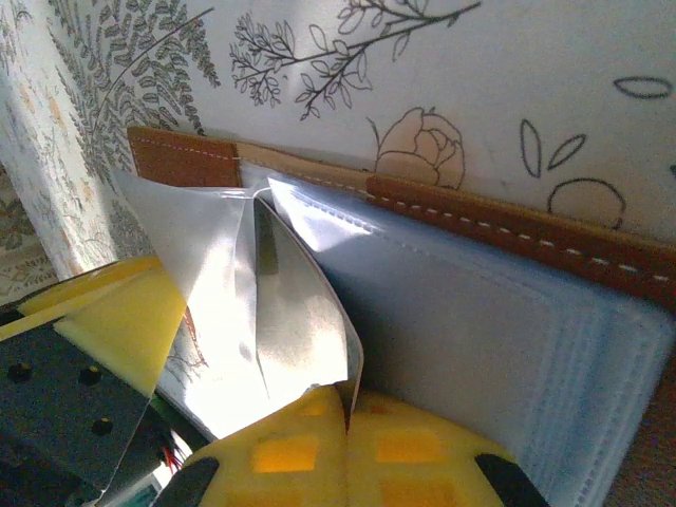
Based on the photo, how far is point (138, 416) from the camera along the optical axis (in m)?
0.13

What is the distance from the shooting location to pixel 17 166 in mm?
380

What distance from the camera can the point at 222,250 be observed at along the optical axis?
0.12 m

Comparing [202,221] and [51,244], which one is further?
[51,244]

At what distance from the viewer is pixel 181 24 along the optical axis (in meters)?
0.10

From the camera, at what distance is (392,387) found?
0.09 m

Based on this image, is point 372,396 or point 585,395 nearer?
point 585,395

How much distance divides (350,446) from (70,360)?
9.6 centimetres

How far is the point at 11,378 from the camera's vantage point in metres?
0.11

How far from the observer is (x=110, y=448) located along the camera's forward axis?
12.7cm

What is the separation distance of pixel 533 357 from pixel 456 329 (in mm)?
13

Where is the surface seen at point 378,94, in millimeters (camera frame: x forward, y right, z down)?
(68, 6, -26)

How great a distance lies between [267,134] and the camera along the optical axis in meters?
0.09

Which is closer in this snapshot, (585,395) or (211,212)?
(585,395)

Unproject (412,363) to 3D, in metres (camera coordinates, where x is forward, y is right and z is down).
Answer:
(0.080, 0.014, 0.022)

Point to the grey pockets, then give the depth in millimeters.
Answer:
(474,327), 66 millimeters

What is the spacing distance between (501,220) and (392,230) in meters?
0.02

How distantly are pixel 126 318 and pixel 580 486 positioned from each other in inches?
4.95
